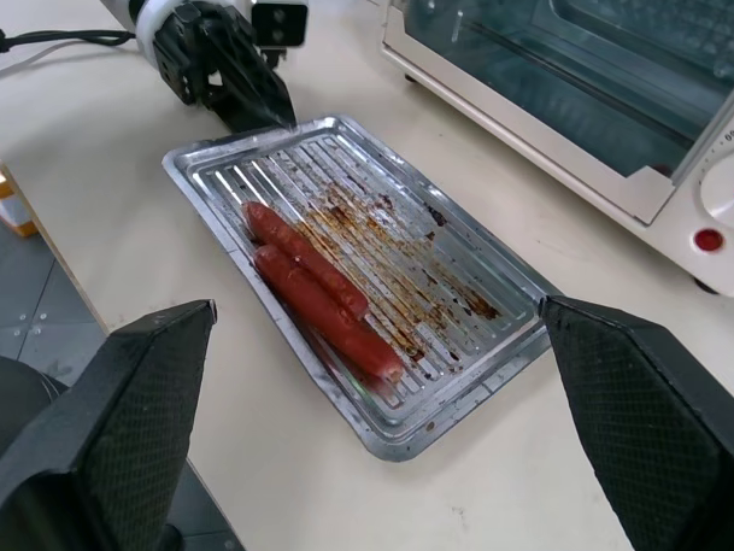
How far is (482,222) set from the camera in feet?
1.04

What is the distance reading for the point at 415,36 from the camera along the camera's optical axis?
1.263ft

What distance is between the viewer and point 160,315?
0.09 metres

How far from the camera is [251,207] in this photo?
280 mm

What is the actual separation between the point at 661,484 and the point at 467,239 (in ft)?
0.80

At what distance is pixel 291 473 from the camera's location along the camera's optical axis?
20.5 centimetres

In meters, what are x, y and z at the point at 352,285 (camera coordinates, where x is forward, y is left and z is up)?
(0.250, 0.008, -0.005)

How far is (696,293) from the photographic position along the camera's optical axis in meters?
0.28

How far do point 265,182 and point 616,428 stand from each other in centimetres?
27.7

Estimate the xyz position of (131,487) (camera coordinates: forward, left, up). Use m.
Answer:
(0.064, 0.032, -0.029)

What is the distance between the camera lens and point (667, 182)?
10.90 inches

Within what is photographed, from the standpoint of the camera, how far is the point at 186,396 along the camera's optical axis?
0.277 feet

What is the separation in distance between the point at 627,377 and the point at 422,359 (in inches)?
6.76

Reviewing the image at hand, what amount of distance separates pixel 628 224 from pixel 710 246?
1.84 inches

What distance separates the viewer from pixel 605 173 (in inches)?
12.01

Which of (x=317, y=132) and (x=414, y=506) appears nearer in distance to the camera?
(x=414, y=506)

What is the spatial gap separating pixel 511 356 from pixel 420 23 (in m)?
0.28

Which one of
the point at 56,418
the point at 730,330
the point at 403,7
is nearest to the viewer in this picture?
the point at 56,418

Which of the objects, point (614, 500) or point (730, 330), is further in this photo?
point (730, 330)

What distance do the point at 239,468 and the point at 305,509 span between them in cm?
3.4

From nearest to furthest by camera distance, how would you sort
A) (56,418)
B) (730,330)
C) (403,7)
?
(56,418)
(730,330)
(403,7)

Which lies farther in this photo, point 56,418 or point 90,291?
point 90,291

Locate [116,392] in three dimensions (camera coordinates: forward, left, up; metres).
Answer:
(0.063, 0.034, -0.016)
